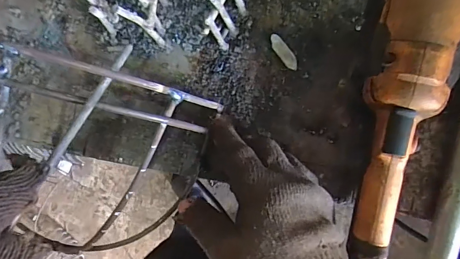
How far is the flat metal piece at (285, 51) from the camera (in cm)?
32.0
